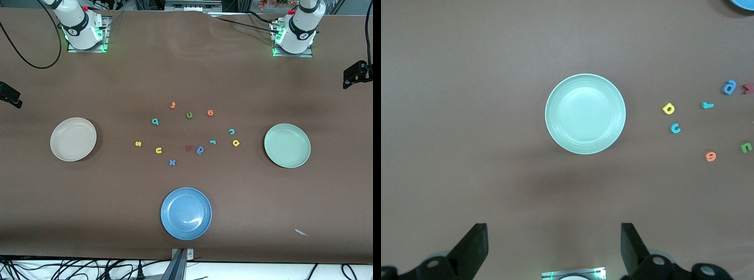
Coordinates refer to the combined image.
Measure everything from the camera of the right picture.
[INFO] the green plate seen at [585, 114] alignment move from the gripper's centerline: 0.051 metres to the right; 0.096 metres up
